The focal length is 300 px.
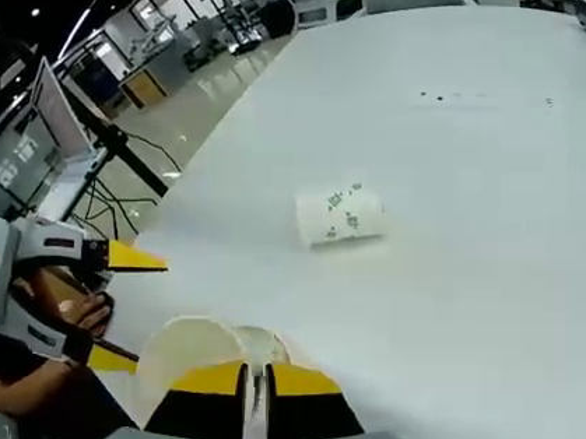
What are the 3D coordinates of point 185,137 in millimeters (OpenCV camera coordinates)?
(-1057, -824, 2709)

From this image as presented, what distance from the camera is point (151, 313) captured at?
1.259ft

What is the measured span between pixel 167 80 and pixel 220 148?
4424mm

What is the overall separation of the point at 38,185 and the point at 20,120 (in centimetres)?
137.3

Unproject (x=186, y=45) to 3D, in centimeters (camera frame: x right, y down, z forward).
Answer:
(-177.2, -310.0, 427.5)

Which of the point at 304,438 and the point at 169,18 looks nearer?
the point at 304,438

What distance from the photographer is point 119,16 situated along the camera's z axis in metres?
4.078

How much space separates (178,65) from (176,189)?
4.687 m

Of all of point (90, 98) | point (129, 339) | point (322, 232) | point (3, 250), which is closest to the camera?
point (3, 250)

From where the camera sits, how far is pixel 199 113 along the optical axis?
2973 mm

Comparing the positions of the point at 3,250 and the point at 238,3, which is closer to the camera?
the point at 3,250

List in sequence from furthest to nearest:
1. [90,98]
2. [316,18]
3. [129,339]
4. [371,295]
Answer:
[90,98] > [316,18] > [129,339] > [371,295]

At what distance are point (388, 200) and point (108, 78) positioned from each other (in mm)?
6255

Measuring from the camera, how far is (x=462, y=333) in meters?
0.216

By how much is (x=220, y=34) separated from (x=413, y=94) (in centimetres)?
517.0

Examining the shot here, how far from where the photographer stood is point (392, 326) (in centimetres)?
25.1

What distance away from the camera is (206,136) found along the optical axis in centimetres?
252.4

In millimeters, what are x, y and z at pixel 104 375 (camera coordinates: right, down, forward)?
(-284, 246, 339)

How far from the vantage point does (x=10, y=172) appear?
11.578ft

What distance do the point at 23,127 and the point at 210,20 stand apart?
13.545ft

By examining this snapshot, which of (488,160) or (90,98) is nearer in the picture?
(488,160)

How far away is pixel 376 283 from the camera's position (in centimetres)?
28.6

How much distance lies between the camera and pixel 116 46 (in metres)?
4.380
